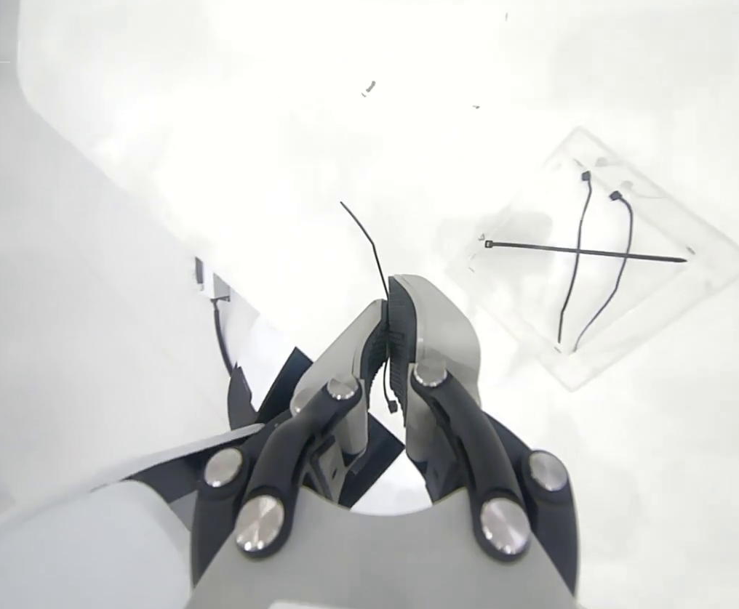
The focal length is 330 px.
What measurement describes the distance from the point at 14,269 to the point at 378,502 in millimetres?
2669

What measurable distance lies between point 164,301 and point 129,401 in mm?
685

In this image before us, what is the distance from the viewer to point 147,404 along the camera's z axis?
5.557ft

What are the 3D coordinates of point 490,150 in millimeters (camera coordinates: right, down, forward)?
(76, -96, 194)

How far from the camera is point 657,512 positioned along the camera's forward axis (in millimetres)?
190

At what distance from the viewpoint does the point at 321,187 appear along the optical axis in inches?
10.11

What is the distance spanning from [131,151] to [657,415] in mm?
506

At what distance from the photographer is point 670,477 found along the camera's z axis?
0.601 feet

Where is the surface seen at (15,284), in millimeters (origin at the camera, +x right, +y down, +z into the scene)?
(-2178, -129, 2131)

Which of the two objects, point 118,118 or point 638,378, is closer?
point 638,378

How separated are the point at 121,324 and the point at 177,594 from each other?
5.725ft

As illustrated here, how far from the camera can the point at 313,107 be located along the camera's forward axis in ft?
0.807

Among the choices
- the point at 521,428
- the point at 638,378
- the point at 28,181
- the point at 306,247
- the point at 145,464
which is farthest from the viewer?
the point at 28,181

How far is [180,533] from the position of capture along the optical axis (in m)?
0.324

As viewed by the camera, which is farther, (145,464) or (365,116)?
(145,464)

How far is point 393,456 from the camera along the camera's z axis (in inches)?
26.29

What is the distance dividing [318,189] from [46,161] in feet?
7.371

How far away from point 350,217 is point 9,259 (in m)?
2.878

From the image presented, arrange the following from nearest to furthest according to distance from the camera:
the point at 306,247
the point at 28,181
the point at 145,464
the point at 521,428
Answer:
the point at 521,428 < the point at 306,247 < the point at 145,464 < the point at 28,181

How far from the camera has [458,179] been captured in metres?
0.206

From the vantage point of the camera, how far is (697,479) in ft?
0.581

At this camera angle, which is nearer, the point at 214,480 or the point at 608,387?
the point at 214,480

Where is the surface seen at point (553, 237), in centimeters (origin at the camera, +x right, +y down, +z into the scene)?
(11.1, -4.1, 18.7)
